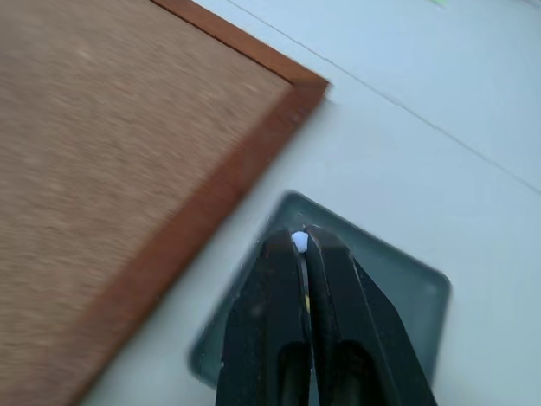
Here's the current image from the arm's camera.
Does the pale pin at (299, 242) lie beyond 20 centimetres of the camera? Answer yes or no. no
Does point (127, 195) lie beyond 30 centimetres of the camera? Answer yes or no. no
Does the tray at (408, 288) lie beyond 30 centimetres of the camera? Answer yes or no. no
Does point (287, 67) lie beyond 10 centimetres of the camera? Answer yes or no. yes
Does point (170, 73) lie beyond 10 centimetres of the camera? Answer yes or no. yes
Does the corkboard at (106, 133) lie beyond 8 centimetres of the camera? Answer yes or no. yes
